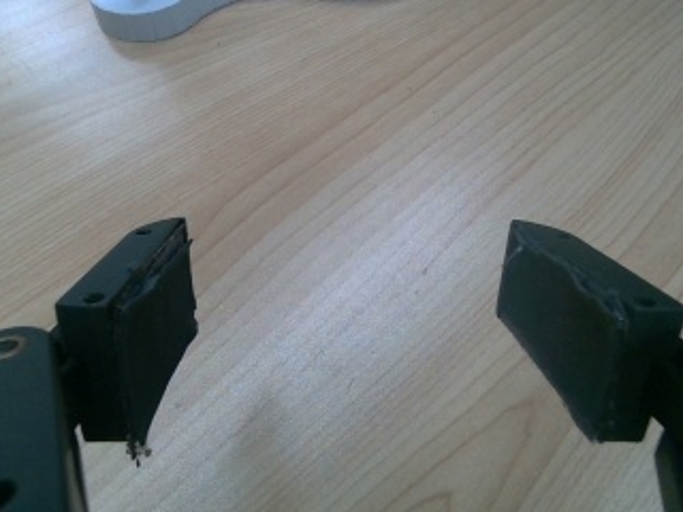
Q: Out of the surface at (1,368) and the surface at (408,163), which one is the farther away?
A: Of the two, the surface at (1,368) and the surface at (408,163), the farther is the surface at (408,163).
Q: Could you estimate how far the surface at (423,485) is from the camera? [mm]
A: The surface at (423,485) is at a depth of 136 millimeters.
Q: Can you tell how far the surface at (319,487) is from the camera? [mm]
A: The camera sees the surface at (319,487) at a depth of 135 millimeters.
Q: The surface at (410,329) or the surface at (118,178): which one is farther away from the camera?
A: For the surface at (410,329) versus the surface at (118,178), the deeper object is the surface at (118,178).
